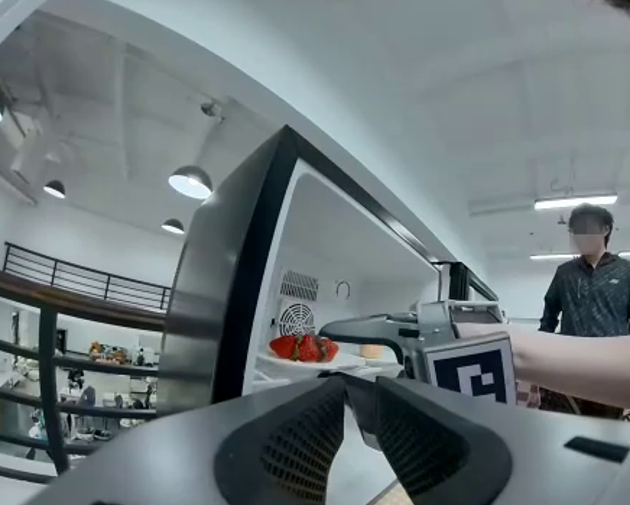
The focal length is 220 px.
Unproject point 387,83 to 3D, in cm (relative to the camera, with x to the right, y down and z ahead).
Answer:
(70.7, -185.1, 195.8)

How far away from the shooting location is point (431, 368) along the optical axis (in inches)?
4.34

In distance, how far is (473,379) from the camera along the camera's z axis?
0.316 ft

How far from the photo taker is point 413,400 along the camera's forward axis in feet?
0.232

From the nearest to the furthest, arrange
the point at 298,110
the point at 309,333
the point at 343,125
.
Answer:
the point at 309,333, the point at 298,110, the point at 343,125

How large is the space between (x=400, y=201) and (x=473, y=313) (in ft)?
6.343

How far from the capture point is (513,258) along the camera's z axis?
14.537 ft

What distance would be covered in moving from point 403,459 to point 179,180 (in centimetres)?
291.5

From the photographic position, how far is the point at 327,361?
10.76 inches

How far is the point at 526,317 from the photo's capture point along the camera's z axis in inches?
157.30

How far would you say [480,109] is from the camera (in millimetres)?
1891

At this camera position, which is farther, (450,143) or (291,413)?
(450,143)

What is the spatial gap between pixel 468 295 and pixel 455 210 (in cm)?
356.4

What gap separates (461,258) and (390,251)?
367.0 cm

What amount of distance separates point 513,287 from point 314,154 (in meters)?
6.907

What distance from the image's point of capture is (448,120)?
2209mm

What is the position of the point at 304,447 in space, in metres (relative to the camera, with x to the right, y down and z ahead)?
(-0.008, 0.078, 0.070)

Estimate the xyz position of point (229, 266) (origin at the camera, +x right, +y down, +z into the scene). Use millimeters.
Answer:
(-63, 10, 158)

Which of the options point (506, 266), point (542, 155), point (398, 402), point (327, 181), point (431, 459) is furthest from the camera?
point (506, 266)

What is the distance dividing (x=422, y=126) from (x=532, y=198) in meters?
2.581

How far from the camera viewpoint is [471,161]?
8.646 feet

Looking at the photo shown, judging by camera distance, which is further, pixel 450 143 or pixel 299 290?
pixel 450 143

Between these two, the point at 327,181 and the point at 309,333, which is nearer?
the point at 327,181
